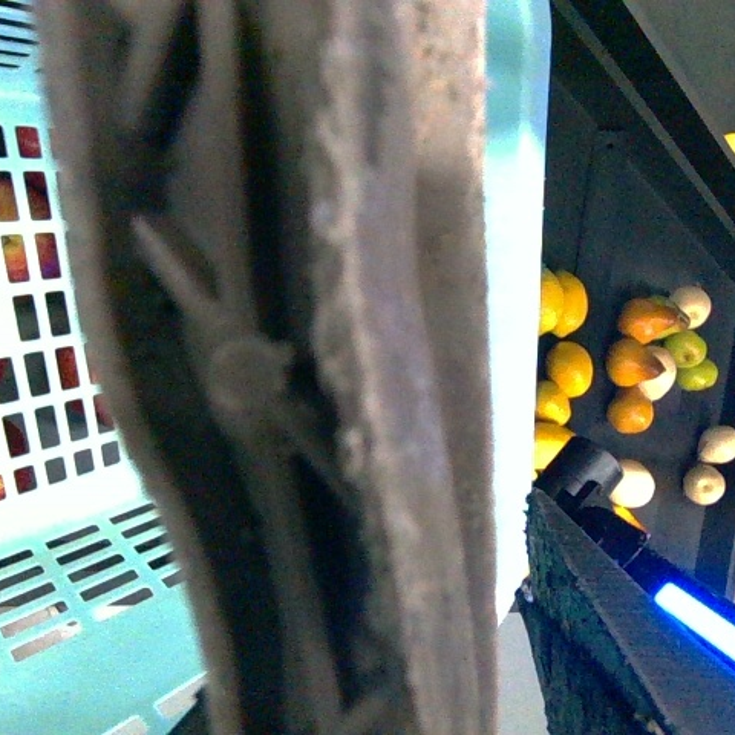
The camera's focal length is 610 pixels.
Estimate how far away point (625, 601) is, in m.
0.073
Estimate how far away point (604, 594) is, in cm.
7.4
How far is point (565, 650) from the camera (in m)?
0.082
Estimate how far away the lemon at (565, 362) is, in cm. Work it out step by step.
Physical size: about 7.1 cm
Edge pixels: (553, 349), (588, 385)
Size in the image = sqrt((588 - 553)^2 + (385 - 349)^2) = 50 px
Depth = focal length * physical size / size in the image = 610 * 7.1 / 50 = 86.6 cm
